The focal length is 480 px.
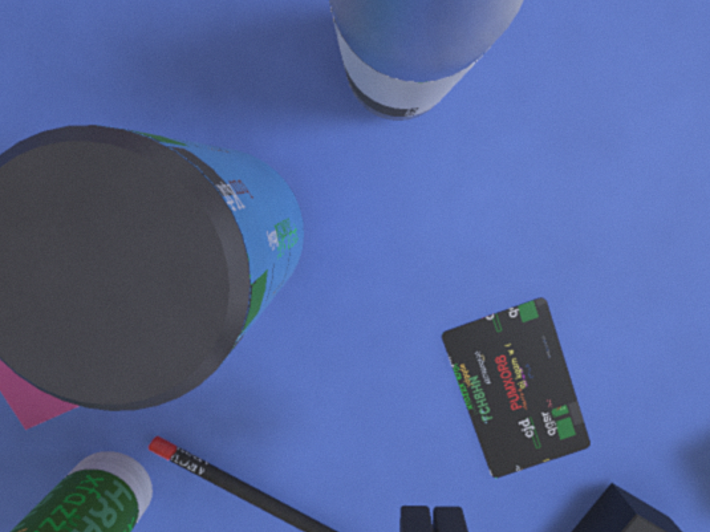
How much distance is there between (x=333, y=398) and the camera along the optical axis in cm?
24.2

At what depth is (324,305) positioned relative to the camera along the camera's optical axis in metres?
0.233

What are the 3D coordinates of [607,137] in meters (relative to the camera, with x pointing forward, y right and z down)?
(0.214, 0.115, -0.058)

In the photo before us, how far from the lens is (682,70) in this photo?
208mm

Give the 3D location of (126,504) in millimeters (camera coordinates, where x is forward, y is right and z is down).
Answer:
(230, -108, 114)

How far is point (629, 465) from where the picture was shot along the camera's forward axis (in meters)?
0.244

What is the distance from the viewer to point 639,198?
0.219 metres

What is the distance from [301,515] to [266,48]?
0.229m

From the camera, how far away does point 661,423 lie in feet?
0.785

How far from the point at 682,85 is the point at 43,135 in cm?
24.4

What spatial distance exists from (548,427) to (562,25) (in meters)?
0.191

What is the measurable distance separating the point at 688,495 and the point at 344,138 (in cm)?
25.7

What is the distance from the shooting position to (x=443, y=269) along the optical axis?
0.748ft

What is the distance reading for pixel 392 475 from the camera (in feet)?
0.817

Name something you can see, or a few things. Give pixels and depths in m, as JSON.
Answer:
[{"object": "bottle", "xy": [418, 21], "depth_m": 0.095}, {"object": "can", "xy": [122, 260], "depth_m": 0.118}, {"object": "card", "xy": [516, 388], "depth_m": 0.237}, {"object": "pen", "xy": [252, 495], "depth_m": 0.246}]
